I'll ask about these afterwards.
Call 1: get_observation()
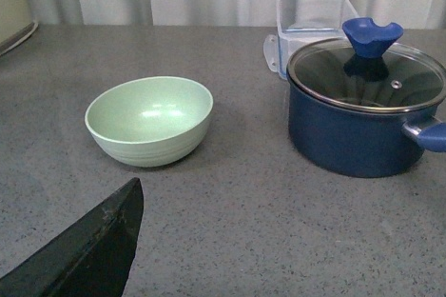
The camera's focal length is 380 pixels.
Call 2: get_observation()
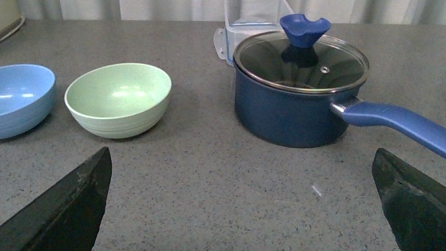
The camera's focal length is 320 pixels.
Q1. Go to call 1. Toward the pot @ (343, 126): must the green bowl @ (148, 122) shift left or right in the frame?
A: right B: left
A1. A

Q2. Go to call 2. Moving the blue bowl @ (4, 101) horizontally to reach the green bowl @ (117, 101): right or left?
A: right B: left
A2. A

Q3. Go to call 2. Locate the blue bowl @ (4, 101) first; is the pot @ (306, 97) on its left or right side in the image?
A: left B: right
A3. B

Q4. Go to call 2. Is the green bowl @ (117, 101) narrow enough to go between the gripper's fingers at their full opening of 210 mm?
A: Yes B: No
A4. A

